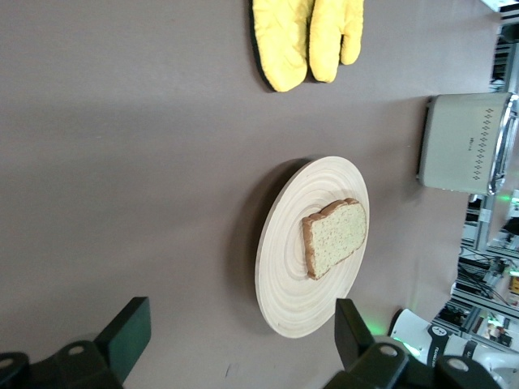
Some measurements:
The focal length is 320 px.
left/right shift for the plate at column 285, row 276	47 mm to the right
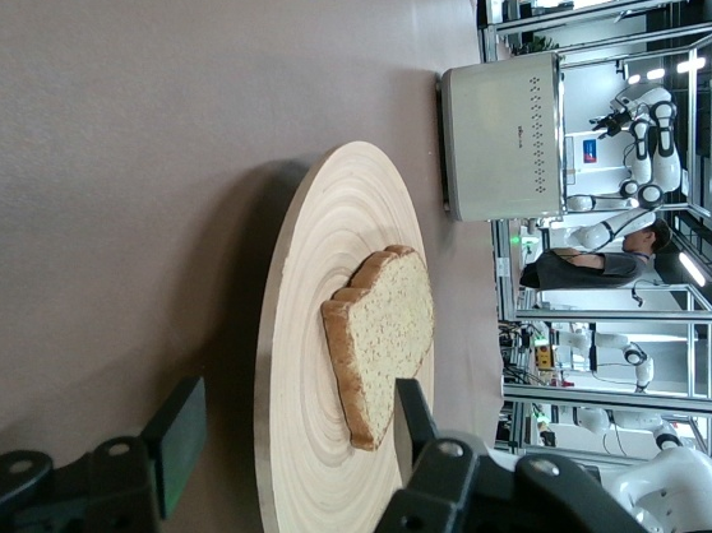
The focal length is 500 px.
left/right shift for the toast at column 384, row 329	50 mm to the right
